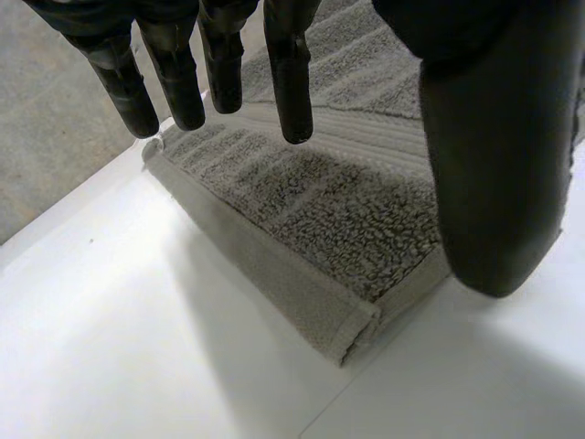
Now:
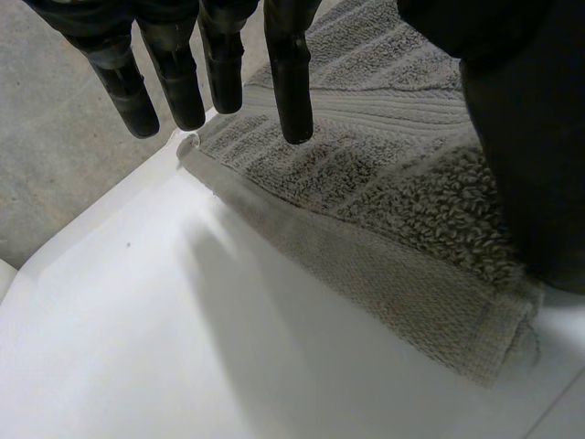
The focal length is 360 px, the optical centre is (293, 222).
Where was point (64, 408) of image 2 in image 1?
[26, 388]
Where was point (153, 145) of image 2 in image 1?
[123, 145]
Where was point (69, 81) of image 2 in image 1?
[37, 79]
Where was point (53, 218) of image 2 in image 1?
[20, 212]
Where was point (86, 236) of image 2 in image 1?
[53, 231]
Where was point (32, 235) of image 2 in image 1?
out of view
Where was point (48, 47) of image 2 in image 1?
[15, 44]
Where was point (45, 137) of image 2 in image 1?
[12, 133]
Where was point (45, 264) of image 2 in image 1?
[10, 258]
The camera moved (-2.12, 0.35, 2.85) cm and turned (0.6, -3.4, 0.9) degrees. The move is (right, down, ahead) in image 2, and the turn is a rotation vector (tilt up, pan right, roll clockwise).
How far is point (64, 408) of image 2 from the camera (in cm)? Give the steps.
In image 1: (26, 388)
Lens distortion: small
Corrected for the turn = (26, 388) rotated by (-0.6, 3.4, -0.9) degrees = (59, 390)
Parallax in y = 390 − 408 = -18 px
Pixels from centre = 390 − 222 = 168 px
Depth = (focal length × move down − pixels from centre × move ahead) ÷ parallax = (360 × 0.35 − 168 × 2.85) ÷ (-18) = (126 − 478.8) ÷ (-18) = -352.8 ÷ (-18) = 19.6 cm
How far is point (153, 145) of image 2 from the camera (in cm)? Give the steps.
In image 1: (123, 145)
Lens distortion: small
Corrected for the turn = (123, 145) rotated by (-0.6, 3.4, -0.9) degrees = (148, 153)
Parallax in y = 153 − 145 = 8 px, too small to triangulate
Estimated depth ≈ 52.7 cm
